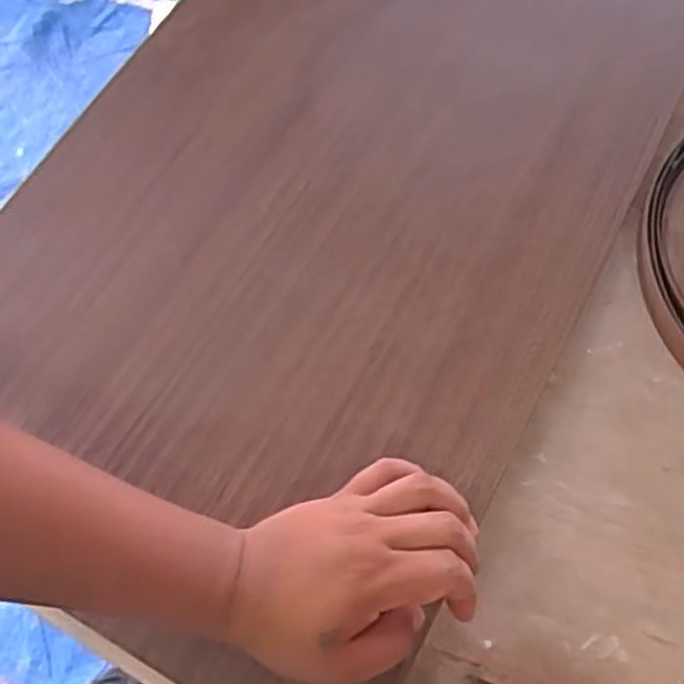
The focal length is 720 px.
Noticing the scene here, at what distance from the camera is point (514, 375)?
450 millimetres

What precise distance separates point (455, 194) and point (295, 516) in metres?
0.249

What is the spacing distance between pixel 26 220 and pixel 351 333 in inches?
10.11

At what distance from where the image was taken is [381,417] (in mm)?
450

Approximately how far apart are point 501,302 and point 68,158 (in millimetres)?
345

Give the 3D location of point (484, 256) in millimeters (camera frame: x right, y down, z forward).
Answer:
(99, -59, 485)

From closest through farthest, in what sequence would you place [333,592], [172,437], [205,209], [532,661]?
1. [333,592]
2. [532,661]
3. [172,437]
4. [205,209]

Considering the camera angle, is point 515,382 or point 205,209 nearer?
point 515,382

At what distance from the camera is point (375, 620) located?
0.361 metres

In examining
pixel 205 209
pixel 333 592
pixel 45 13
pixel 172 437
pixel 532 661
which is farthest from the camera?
pixel 45 13

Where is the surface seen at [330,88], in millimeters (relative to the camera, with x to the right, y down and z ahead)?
(-6, -194, 546)

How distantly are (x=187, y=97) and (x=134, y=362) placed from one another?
8.85 inches

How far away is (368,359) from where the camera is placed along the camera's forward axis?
46.5 cm

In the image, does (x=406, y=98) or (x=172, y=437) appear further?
(x=406, y=98)

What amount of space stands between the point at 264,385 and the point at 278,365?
0.016m

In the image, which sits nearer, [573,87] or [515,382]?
[515,382]

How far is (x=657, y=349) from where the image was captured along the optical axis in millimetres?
468

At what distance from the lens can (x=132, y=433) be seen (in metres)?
0.462

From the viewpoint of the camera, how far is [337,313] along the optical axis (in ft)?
1.566

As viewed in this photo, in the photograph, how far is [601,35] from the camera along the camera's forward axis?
1.848 feet

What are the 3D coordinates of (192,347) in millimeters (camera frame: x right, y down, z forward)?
(-95, 3, 482)

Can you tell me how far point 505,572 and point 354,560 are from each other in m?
0.123

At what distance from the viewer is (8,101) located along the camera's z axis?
62.91 inches
